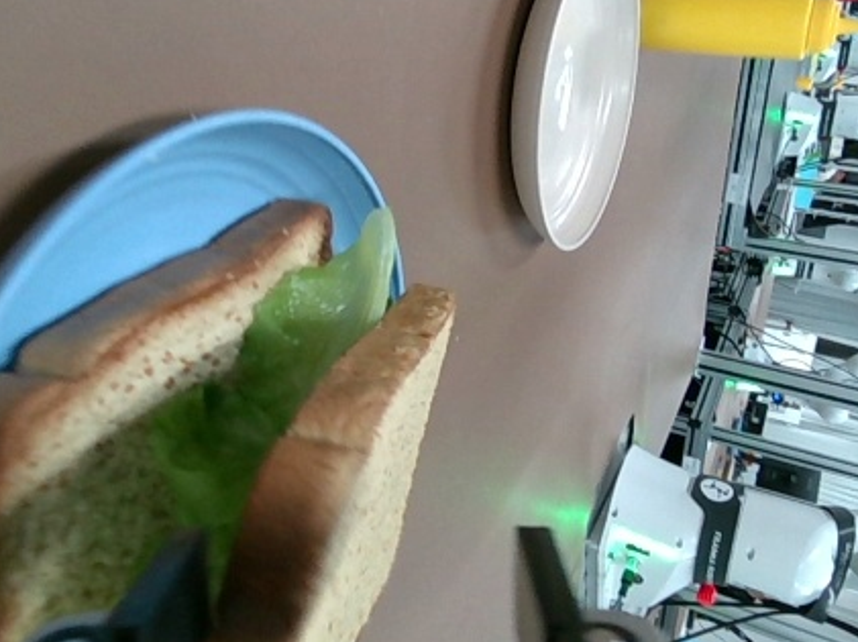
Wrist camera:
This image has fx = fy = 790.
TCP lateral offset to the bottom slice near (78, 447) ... Left: 0.07 m.
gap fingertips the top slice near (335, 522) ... 0.03 m.
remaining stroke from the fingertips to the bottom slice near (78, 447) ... 0.02 m.
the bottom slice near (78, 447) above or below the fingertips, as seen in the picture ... Above.
